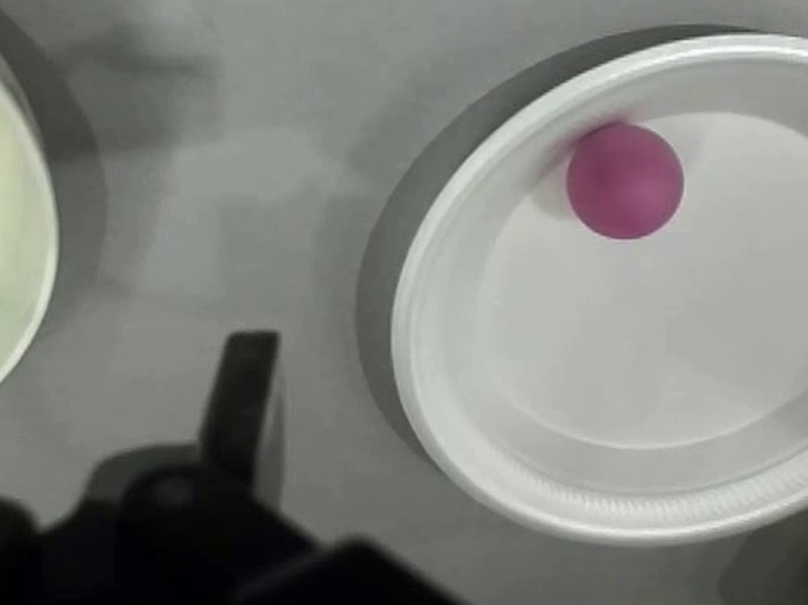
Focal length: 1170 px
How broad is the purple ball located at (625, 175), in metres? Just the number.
0.039
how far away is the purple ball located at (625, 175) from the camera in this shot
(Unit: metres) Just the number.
0.397
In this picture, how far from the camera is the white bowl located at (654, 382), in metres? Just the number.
0.482
